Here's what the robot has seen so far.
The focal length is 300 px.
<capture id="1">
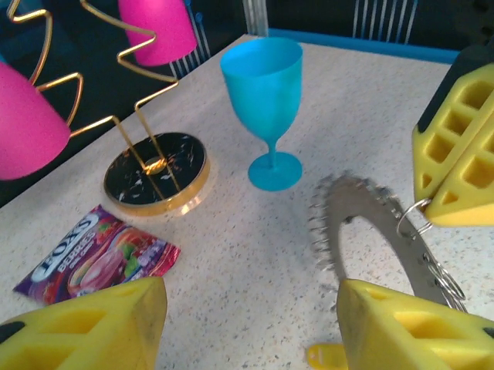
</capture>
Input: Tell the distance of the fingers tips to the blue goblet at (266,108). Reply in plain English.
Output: About 23.3 centimeters from the blue goblet at (266,108).
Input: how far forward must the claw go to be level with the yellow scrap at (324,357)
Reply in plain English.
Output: Roughly 9.6 centimeters.
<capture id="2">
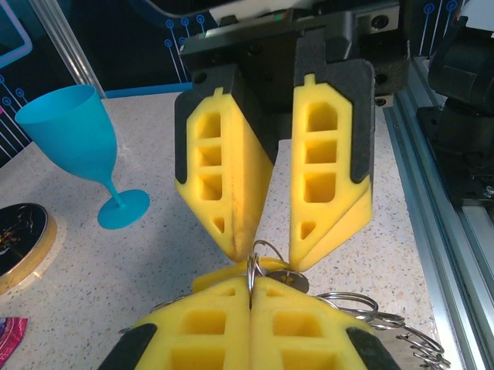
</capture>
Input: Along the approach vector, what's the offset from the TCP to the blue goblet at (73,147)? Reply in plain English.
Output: 22.2 centimeters from the fingertips.
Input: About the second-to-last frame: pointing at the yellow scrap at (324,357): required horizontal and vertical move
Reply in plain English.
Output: Shift it 6.4 centimeters right and 17.8 centimeters down.
